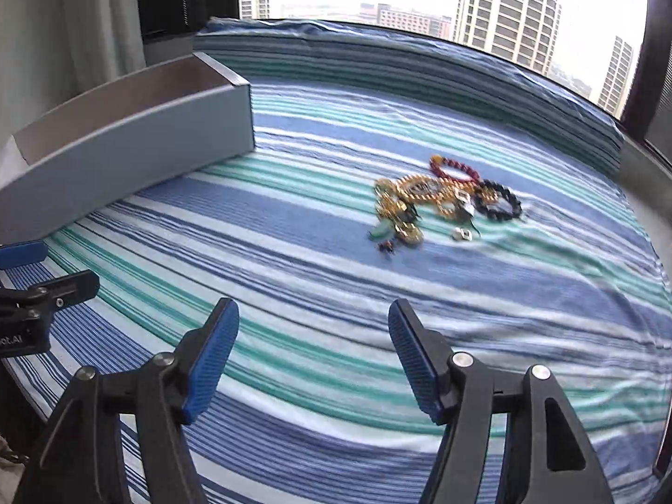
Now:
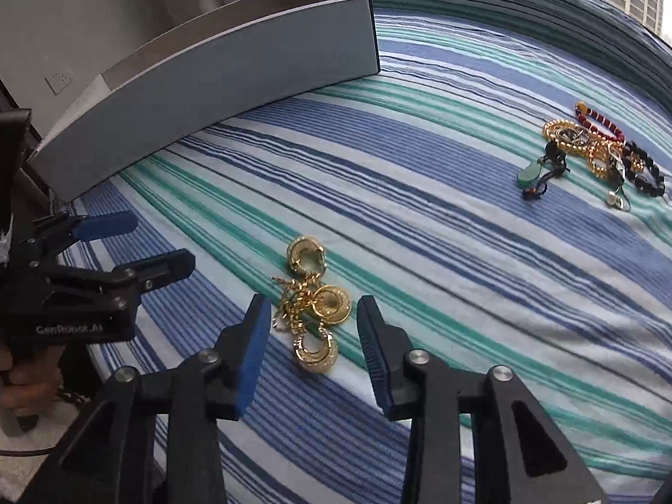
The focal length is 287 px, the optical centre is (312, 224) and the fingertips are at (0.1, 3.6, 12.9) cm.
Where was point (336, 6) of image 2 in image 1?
[220, 95]
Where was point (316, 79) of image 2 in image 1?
[203, 159]
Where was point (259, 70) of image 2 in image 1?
[156, 154]
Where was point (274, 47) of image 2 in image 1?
[169, 134]
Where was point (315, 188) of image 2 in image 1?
[204, 259]
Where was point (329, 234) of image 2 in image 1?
[217, 295]
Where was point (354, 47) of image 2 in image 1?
[234, 131]
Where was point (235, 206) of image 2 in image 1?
[142, 276]
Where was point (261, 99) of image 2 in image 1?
[157, 177]
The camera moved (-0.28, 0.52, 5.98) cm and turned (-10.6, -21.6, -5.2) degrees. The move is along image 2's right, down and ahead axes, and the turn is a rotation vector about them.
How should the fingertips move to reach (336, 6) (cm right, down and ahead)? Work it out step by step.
Same point in image 1: (220, 95)
Lens distortion: too large to triangulate
Depth ≈ 22.0 cm
Right of the camera ≈ 2.3 cm
Down from the camera ≈ -21.3 cm
From the fingertips = (right, down, depth) − fingertips = (2.3, -21.3, 22.0) − (0.1, 3.6, 12.9) = (2.2, -24.9, 9.1) cm
If I closed now, would that point be between the fingertips? no
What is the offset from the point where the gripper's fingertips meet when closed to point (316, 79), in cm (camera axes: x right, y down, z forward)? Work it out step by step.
Same point in image 1: (203, 159)
Lens distortion: too large to triangulate
Depth ≈ 28.4 cm
Right of the camera ≈ 0.4 cm
Down from the camera ≈ -15.8 cm
From the fingertips = (right, down, depth) − fingertips = (0.4, -15.8, 28.4) − (0.1, 3.6, 12.9) = (0.3, -19.4, 15.5) cm
If I closed now, would that point be between the fingertips? no
